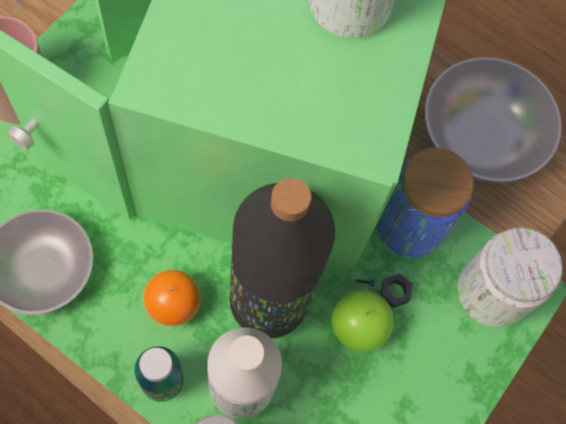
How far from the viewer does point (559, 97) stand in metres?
1.799

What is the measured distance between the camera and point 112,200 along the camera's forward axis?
93.9cm

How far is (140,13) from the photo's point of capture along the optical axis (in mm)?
976

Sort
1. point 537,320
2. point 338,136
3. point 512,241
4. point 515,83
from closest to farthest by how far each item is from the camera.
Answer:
point 338,136
point 512,241
point 537,320
point 515,83

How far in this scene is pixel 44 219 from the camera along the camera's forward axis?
3.086 ft

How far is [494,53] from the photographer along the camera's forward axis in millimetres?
1826

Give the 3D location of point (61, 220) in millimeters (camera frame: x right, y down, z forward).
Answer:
(-243, 9, 938)

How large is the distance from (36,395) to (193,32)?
0.968 meters

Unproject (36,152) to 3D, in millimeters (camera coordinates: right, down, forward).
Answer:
(-276, -67, 958)

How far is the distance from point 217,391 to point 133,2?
1.447ft

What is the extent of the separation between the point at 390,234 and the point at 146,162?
0.289 metres

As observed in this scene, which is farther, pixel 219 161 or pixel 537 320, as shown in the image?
pixel 537 320

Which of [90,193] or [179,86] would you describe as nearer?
[179,86]

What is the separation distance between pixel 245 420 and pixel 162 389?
4.34 inches

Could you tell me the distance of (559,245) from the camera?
5.514ft

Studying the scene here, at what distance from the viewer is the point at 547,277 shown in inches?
33.81

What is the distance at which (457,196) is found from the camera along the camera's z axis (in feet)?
2.793
